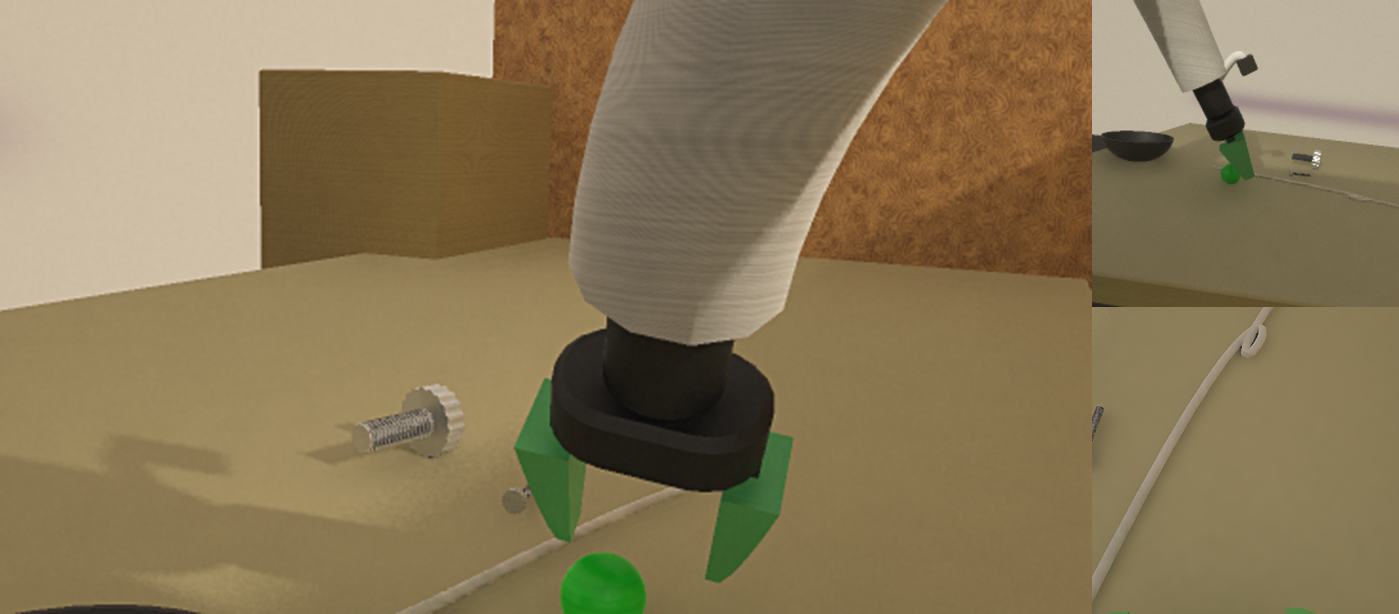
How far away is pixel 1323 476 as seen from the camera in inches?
8.29

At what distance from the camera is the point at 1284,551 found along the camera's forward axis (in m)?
0.191

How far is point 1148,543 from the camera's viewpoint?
0.202m

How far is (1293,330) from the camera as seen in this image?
0.276 metres

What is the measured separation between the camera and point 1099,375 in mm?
278

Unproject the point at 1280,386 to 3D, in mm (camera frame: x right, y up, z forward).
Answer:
(23, 50, 249)

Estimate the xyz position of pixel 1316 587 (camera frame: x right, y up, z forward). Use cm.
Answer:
(3.5, -6.2, 18.0)

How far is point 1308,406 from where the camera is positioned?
237 millimetres

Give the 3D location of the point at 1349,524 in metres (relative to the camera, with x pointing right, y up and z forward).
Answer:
(0.054, -0.034, 0.195)

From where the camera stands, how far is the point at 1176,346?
0.284 m

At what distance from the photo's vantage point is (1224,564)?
0.191 m

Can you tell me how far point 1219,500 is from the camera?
0.690 ft
